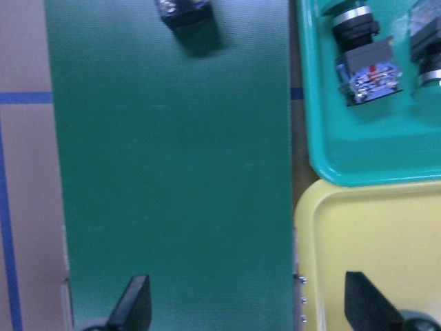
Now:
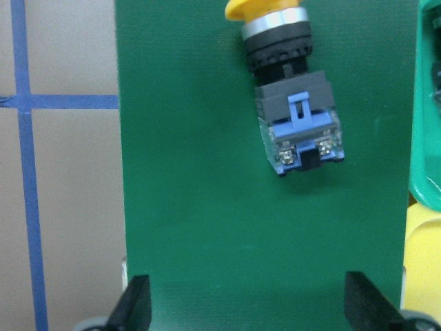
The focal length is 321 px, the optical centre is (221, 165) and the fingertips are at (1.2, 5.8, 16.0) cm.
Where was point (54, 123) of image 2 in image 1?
[18, 116]
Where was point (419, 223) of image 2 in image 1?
[321, 198]
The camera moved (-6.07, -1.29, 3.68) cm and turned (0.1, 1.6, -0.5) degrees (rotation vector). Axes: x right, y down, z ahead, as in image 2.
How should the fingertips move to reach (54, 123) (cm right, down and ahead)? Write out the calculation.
Same point in image 1: (18, 116)
Lens distortion: small
Without the rotation = (18, 116) rotated by (-0.1, -1.6, 0.5) degrees = (6, 114)
Shift in x = 6 - 54 = -48 px
Pixels from centre = 6 - 221 = -215 px
Depth = (focal length · move right - pixels from centre · move ahead) / shift = (321 · (-6.07) - (-215) · 3.68) / (-48) = (-1948.47 - (-791.2)) / (-48) = -1157.27 / (-48) = 24.1 cm
Right of the camera = (x - centre x) · depth / focal length = (54 - 221) · 24.1 / 321 = -12.5 cm
Down from the camera = (y - centre y) · depth / focal length = (123 - 165) · 24.1 / 321 = -3.2 cm
From the fingertips = (right, down, depth) - fingertips = (-12.5, -3.2, 24.1) - (1.2, 5.8, 16.0) = (-13.7, -9.0, 8.1) cm
Between the fingers? no
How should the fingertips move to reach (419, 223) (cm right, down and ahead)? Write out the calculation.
Same point in image 1: (321, 198)
Lens distortion: small
Without the rotation = (321, 198) rotated by (-0.1, -1.6, 0.5) degrees = (311, 199)
Shift in x = 311 - 419 = -108 px
Pixels from centre = 311 - 221 = 90 px
Depth = (focal length · move right - pixels from centre · move ahead) / shift = (321 · (-6.07) - 90 · 3.68) / (-108) = (-1948.47 - 331.2) / (-108) = -2279.67 / (-108) = 21.1 cm
Right of the camera = (x - centre x) · depth / focal length = (419 - 221) · 21.1 / 321 = 13.0 cm
Down from the camera = (y - centre y) · depth / focal length = (223 - 165) · 21.1 / 321 = 3.8 cm
From the fingertips = (right, down, depth) - fingertips = (13.0, 3.8, 21.1) - (1.2, 5.8, 16.0) = (11.8, -2.0, 5.1) cm
Between the fingers? no
